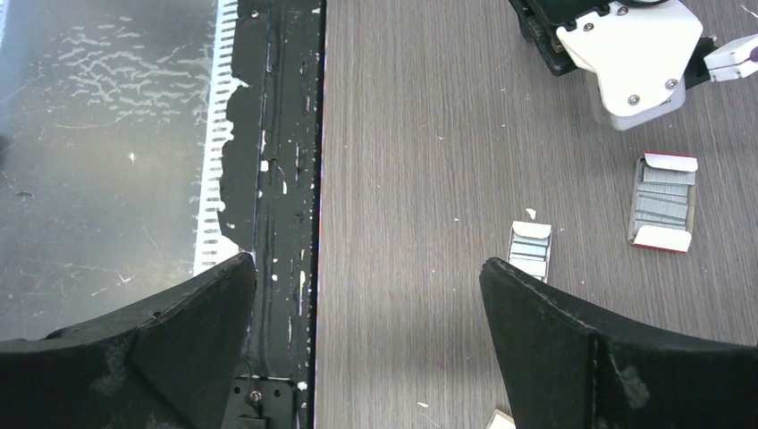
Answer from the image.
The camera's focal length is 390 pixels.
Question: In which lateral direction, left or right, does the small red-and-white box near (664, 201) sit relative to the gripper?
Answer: right

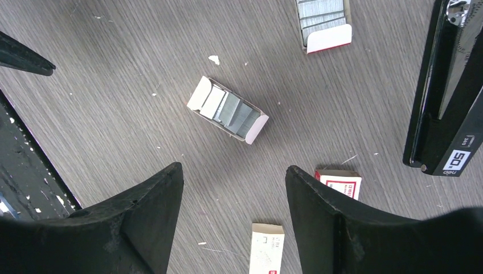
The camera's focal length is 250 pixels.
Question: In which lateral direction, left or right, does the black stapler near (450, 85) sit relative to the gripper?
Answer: right

